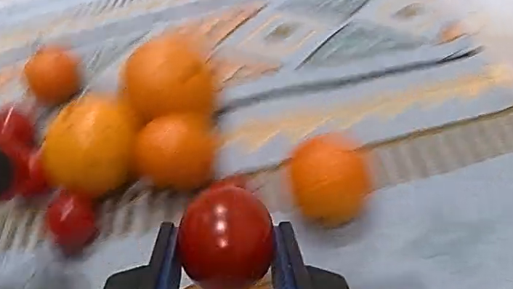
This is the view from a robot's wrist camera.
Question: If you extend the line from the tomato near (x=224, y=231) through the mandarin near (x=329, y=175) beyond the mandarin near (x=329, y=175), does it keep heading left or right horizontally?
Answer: right

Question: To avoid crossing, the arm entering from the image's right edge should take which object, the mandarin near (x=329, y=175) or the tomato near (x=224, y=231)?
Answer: the mandarin

